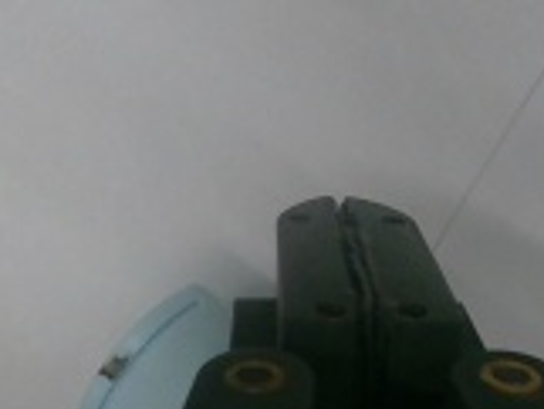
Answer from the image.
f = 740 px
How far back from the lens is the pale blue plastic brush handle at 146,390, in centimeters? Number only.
9.0
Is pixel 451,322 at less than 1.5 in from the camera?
No.
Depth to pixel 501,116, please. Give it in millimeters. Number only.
128
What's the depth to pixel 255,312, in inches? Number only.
3.7
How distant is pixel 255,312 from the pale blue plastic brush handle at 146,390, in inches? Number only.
0.7
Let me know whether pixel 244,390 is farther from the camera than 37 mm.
Yes.
